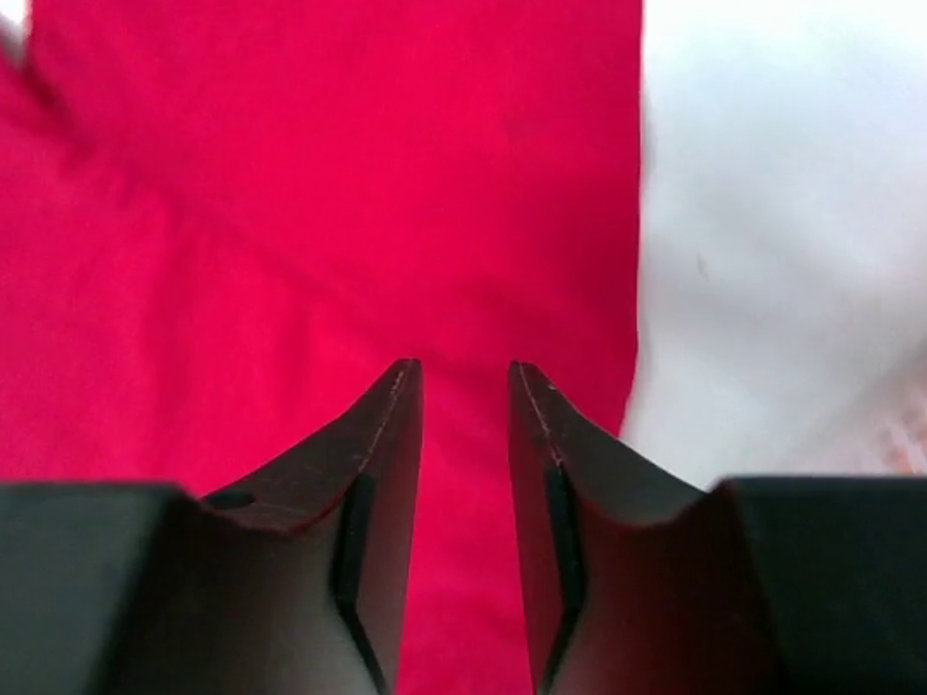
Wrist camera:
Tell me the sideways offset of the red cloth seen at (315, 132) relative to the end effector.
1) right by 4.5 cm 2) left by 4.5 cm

2)

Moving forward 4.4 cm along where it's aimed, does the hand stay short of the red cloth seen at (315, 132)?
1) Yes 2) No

1)

